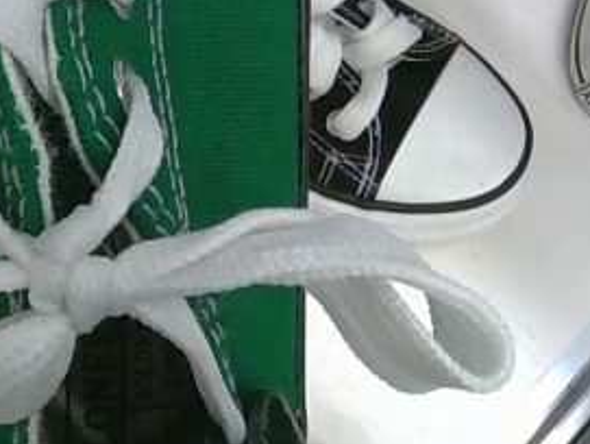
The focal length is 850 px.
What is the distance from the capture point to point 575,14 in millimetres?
384

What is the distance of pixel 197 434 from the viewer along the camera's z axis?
117mm

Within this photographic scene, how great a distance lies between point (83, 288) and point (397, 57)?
0.735ft

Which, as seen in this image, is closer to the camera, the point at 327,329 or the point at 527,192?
the point at 327,329

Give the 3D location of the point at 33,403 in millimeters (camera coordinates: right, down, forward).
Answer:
(-33, 23, 105)

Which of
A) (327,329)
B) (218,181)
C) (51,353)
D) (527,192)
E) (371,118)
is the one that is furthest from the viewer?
(527,192)

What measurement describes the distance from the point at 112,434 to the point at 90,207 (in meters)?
0.038

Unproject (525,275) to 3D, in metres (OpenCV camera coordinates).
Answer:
(0.097, 0.023, 0.366)

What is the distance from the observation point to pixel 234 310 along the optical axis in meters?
0.128

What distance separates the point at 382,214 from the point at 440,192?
2.3cm

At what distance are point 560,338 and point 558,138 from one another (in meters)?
0.086

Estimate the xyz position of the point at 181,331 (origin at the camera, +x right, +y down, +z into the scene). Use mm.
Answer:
(-15, 14, 108)

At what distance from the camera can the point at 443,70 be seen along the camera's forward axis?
319 mm

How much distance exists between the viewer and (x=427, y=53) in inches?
12.46

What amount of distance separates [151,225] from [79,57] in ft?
0.080

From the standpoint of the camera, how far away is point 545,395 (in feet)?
1.185

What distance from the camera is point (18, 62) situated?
0.102 metres

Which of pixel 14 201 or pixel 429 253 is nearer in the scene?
pixel 14 201

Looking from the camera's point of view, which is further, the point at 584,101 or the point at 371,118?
the point at 584,101

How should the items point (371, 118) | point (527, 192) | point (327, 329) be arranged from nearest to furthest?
point (371, 118)
point (327, 329)
point (527, 192)

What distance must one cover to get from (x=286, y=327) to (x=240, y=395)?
13 mm

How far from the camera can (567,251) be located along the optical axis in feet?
1.224

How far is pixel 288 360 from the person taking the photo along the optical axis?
134 mm
